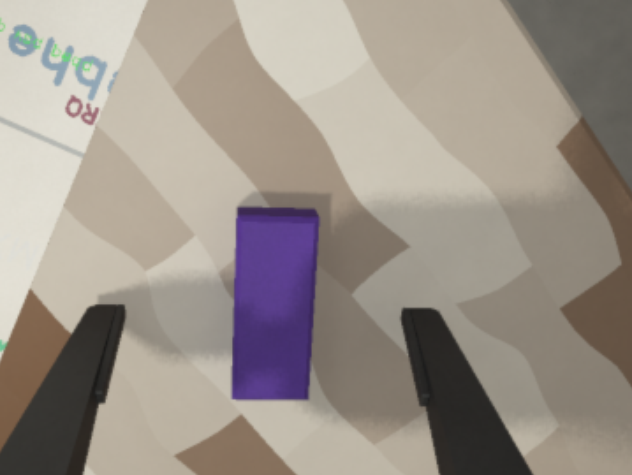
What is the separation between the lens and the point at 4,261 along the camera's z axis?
0.173m

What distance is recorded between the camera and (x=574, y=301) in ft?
0.637

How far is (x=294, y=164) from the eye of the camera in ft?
0.574

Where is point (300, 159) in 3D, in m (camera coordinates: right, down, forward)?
(-0.004, -0.019, 0.175)

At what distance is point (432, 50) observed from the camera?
17.1cm

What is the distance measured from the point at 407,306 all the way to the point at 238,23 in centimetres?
8.4

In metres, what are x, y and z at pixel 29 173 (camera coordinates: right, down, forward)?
(-0.069, -0.015, 0.168)

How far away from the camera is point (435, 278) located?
18.8 cm

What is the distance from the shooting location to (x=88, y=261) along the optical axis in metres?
0.176

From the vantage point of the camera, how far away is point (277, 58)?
168 millimetres

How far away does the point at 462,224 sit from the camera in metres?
0.184
